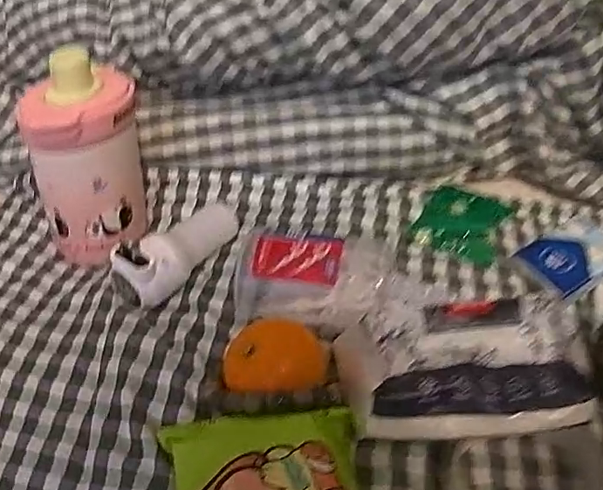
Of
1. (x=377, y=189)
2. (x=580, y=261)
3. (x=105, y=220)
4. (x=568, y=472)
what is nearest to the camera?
(x=568, y=472)

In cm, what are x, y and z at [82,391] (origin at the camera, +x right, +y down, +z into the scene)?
(-13.0, 8.3, 29.2)

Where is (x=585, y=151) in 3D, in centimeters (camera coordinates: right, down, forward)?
(26.0, -9.7, 44.6)

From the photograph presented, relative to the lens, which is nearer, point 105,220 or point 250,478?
point 250,478

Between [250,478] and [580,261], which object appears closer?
[250,478]

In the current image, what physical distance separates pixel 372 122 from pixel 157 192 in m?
0.189

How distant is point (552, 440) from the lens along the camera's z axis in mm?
263

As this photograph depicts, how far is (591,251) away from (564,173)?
0.375 feet

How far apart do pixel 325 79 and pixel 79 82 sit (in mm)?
191

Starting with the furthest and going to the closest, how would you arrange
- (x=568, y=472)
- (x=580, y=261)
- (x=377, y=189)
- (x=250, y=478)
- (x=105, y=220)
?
1. (x=377, y=189)
2. (x=105, y=220)
3. (x=580, y=261)
4. (x=568, y=472)
5. (x=250, y=478)

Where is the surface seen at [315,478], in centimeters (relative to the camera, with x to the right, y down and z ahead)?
(0.7, 10.0, 21.7)

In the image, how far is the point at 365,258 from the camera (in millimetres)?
302

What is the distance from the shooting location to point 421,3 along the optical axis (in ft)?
1.178

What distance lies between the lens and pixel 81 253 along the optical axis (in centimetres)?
38.7

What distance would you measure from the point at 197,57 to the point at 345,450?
12.01 inches

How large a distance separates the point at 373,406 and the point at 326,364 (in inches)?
1.70

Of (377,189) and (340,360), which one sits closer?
(340,360)

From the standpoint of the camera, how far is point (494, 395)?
22.9cm

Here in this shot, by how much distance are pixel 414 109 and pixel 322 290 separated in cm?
21.3

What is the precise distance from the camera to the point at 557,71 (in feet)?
1.355

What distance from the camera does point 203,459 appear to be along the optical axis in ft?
0.742

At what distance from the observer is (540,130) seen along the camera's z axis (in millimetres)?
430

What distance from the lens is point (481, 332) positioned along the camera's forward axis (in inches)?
9.92
